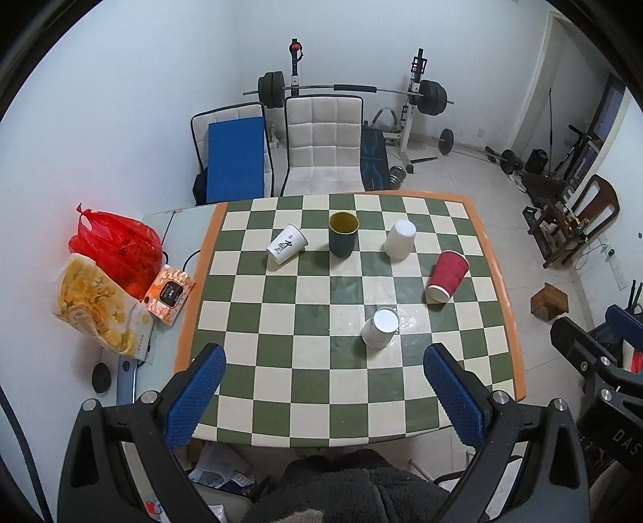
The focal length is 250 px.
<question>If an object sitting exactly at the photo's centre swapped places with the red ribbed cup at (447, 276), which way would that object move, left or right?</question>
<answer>right</answer>
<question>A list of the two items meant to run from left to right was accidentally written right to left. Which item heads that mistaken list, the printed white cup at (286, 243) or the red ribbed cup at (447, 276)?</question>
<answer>the red ribbed cup</answer>
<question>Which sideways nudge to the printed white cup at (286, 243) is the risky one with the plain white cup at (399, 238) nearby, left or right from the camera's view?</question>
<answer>right</answer>
